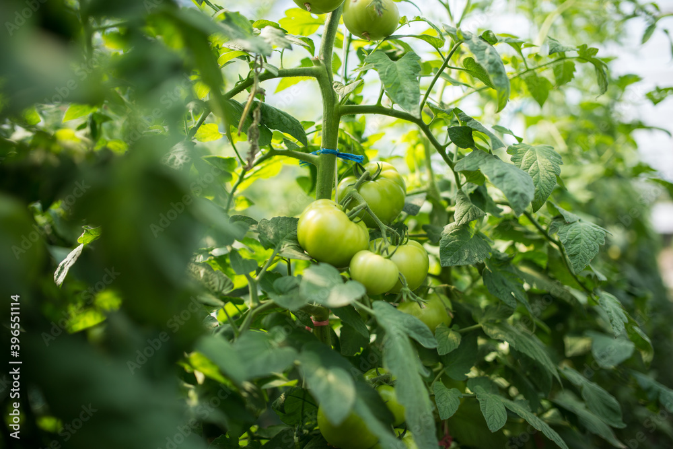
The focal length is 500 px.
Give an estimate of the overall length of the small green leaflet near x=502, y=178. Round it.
roughly 7 cm
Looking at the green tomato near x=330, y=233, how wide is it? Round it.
roughly 7 cm
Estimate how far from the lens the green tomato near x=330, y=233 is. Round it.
roughly 46 cm
